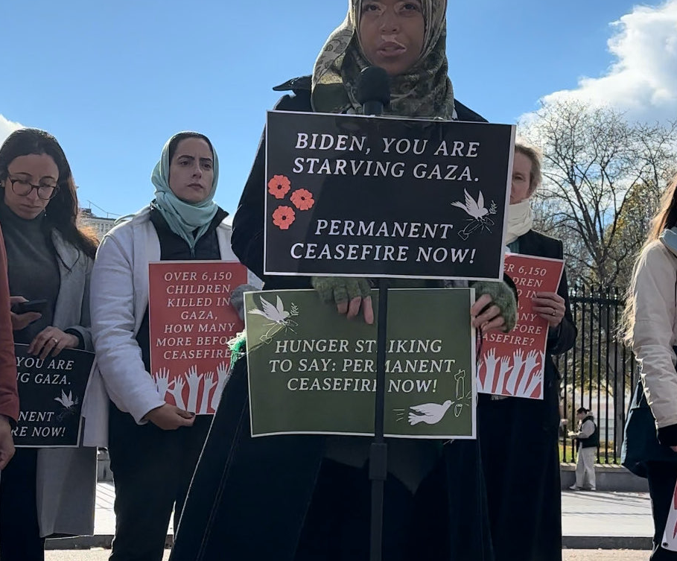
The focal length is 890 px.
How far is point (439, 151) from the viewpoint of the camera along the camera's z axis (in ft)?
6.90

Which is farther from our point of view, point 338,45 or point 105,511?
point 105,511

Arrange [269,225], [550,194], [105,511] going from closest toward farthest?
[269,225], [105,511], [550,194]

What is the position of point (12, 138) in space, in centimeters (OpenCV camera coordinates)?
(-141, -61, 387)

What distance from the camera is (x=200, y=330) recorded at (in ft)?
12.8

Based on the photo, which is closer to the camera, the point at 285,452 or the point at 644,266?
the point at 285,452

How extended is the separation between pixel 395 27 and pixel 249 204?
0.60 m

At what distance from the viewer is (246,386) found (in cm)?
224

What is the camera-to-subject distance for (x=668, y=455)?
351 centimetres

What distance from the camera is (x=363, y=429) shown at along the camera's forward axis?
7.05ft

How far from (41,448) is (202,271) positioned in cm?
99

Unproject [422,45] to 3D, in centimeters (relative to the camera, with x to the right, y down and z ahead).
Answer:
(22, -63, 236)

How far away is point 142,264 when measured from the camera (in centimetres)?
386

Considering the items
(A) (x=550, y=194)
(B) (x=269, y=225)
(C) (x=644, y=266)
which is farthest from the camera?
(A) (x=550, y=194)

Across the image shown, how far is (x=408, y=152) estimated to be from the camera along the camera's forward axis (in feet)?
6.86

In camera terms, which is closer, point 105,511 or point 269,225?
point 269,225

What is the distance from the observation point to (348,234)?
2.08 metres

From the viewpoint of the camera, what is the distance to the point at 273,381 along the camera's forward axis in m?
2.16

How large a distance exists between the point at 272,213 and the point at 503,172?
557 mm

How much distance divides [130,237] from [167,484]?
3.52 feet

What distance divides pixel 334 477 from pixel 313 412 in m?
0.18

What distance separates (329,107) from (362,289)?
51cm

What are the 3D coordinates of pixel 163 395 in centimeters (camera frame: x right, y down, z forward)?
(-73, 48, 375)
